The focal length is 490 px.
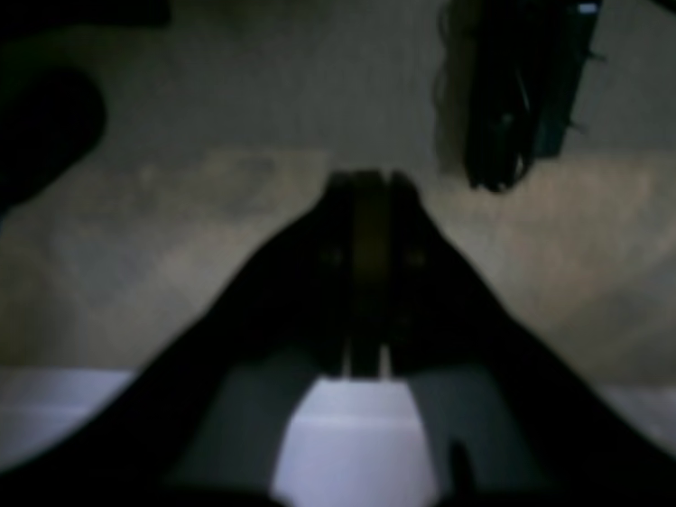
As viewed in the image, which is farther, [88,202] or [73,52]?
[88,202]

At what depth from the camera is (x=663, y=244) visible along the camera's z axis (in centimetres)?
71.5

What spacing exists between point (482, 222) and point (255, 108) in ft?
1.172

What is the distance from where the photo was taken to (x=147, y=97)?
61.4 centimetres

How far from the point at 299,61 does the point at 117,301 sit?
22.57 inches

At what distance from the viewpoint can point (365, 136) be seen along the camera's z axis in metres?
0.629

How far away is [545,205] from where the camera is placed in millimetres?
682

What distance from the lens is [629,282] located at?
0.773m

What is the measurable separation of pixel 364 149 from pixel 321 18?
0.174m

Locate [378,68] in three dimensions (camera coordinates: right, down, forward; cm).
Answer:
(4.8, -21.7, 56.2)

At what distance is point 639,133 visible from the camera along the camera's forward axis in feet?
1.953

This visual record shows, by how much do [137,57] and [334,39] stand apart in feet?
0.772

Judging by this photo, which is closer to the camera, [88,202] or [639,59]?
[639,59]

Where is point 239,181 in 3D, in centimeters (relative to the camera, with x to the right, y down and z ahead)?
(-13.8, -10.2, 69.6)

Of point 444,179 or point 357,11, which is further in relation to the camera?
point 444,179

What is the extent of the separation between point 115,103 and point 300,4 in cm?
27.5

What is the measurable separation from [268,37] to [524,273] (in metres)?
0.523

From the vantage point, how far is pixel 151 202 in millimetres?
735

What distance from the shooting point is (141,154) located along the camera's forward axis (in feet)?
2.218

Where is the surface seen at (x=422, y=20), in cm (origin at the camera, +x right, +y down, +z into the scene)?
(9.2, -25.4, 51.9)

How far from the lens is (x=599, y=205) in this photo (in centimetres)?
67.5
